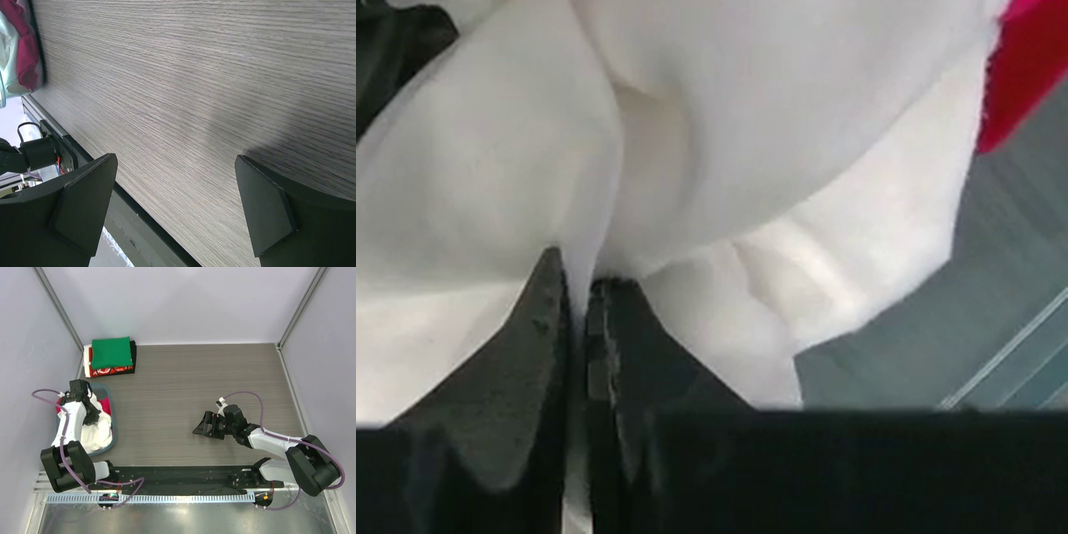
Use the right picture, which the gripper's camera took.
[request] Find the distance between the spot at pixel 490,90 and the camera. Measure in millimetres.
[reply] 122 millimetres
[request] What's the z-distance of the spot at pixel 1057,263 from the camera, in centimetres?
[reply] 25.8 centimetres
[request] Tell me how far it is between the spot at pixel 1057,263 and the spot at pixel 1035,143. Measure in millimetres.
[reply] 38 millimetres
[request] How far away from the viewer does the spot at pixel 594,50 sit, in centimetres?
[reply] 12.3 centimetres
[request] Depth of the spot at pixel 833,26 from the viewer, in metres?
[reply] 0.117 metres
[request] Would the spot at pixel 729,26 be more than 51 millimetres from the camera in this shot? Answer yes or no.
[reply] yes
